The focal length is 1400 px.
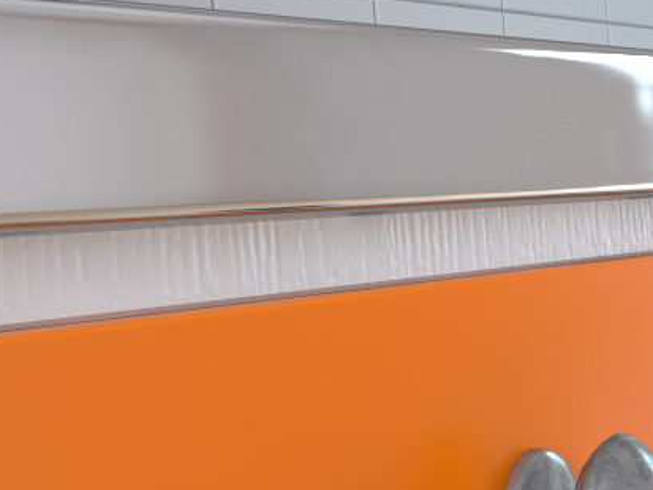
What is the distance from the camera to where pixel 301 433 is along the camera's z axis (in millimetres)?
229

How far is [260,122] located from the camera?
226mm

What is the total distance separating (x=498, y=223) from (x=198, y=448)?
10 cm

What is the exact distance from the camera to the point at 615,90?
300mm

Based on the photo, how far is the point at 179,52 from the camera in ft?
0.71

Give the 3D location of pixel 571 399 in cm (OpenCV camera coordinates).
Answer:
(5, 3, 28)

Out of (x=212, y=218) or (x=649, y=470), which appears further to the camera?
(x=649, y=470)

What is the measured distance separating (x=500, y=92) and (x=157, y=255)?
8cm

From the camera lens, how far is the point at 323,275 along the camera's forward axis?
25 centimetres

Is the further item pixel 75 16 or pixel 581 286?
pixel 581 286

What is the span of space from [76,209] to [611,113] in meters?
0.14

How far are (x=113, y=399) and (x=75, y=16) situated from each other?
0.05 meters

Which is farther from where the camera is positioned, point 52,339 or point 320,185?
point 320,185

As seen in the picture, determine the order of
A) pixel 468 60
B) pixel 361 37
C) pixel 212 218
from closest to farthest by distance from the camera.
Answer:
1. pixel 212 218
2. pixel 361 37
3. pixel 468 60

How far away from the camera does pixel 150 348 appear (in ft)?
0.69

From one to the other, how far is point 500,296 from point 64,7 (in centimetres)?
11

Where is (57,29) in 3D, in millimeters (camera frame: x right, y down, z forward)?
(-38, -30, 200)

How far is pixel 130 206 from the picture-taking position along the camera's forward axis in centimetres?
21

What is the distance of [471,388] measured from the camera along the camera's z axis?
26 cm

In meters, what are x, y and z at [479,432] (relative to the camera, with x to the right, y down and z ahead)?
(0.03, 0.03, 0.26)

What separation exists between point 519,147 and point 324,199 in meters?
0.05

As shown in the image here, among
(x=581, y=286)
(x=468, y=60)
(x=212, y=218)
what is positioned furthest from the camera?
(x=581, y=286)

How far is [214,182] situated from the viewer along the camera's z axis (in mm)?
219
